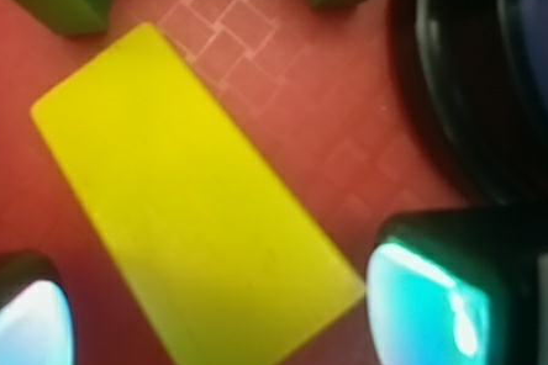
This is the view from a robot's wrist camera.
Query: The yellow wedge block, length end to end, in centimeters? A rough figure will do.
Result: about 6 centimetres
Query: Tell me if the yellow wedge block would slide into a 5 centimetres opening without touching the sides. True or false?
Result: true
